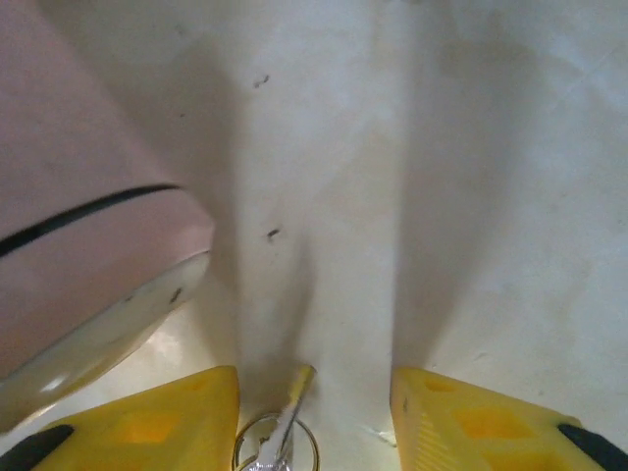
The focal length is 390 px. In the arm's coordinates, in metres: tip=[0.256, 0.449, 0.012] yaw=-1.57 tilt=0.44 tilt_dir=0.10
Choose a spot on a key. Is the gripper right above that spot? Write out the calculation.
Key: at (296, 394)
Going straight down, the gripper lands at: (317, 382)
Offset right in the picture ≈ -0.005 m
Offset up in the picture ≈ -0.003 m
Picture right, in the arm's axes = (cos(yaw), sin(yaw)) = (cos(-1.57), sin(-1.57)) = (0.001, -1.000)
Picture up, in the arm's axes = (-sin(yaw), cos(yaw)) = (1.000, 0.001)
Move = offset right × picture right + offset up × picture up = -0.005 × (0.001, -1.000) + (-0.003) × (1.000, 0.001) = (-0.003, 0.005) m
Target = tip + move = (0.256, 0.449) + (-0.003, 0.005) = (0.253, 0.454) m
Distance to move = √((-0.003)² + 0.005²) = 0.006 m
Lined up (within 0.02 m)? 0.006 < 0.02, so yes
